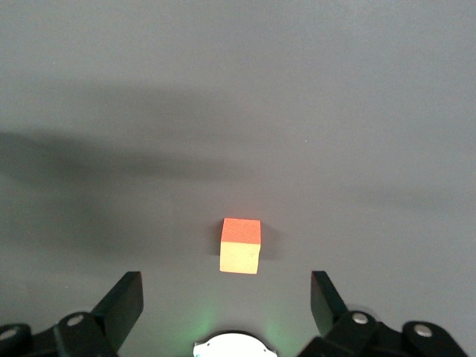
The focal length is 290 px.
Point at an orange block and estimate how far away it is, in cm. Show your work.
Pixel: (240, 247)
Edges: (238, 272), (242, 219)
Apparent span = √((242 − 238)² + (272 − 219)²) = 53 px
Physical span ≈ 8.4 cm
Distance from the camera = focal length × physical span / apparent span = 290 × 8.4 / 53 = 46.0 cm
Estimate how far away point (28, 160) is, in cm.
44.6
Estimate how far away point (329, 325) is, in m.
0.119
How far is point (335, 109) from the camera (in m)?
0.391
